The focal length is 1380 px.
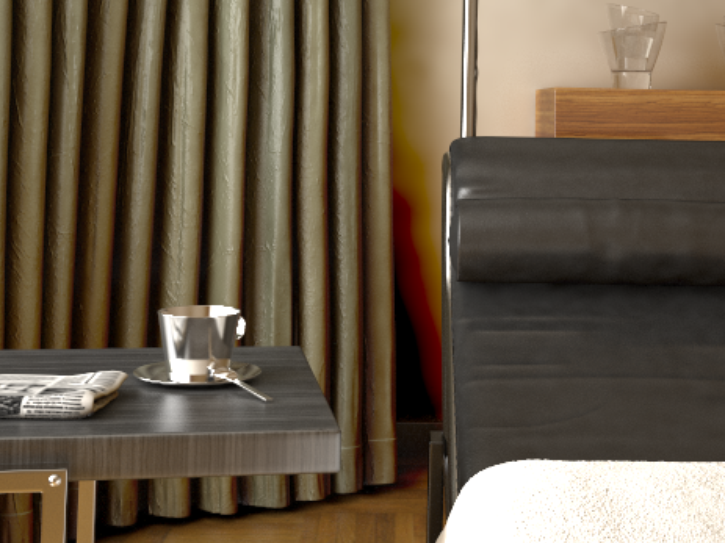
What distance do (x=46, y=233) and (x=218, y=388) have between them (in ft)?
3.56

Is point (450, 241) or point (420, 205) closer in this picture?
point (450, 241)

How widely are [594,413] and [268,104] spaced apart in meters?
1.19

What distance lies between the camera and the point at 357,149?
10.00 feet

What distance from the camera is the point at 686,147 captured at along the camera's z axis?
2.38 meters

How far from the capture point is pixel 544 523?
1.22m

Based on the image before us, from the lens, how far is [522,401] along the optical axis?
2.04 meters

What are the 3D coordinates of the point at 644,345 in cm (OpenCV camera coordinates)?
(43, 11, 214)

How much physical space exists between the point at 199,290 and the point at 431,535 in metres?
0.94

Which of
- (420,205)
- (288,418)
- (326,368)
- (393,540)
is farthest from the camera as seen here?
(420,205)

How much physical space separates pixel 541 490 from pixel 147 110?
1.67 m

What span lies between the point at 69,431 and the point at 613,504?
0.55 metres

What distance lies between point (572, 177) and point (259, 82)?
87cm

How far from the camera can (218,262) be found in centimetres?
290

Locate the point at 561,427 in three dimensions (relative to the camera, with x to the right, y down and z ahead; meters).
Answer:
(0.28, 0.22, 2.00)

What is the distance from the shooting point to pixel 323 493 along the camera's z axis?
3045mm

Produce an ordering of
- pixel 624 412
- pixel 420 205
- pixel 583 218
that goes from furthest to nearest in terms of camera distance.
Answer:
pixel 420 205
pixel 583 218
pixel 624 412

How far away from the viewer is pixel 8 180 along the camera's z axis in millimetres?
2548

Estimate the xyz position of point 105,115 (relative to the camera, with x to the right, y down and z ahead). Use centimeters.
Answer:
(-49, -30, 268)

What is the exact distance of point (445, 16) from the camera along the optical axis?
331 centimetres

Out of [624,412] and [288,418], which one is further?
[624,412]

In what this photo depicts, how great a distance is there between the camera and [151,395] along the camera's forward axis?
162 centimetres

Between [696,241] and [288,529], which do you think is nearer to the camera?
[696,241]
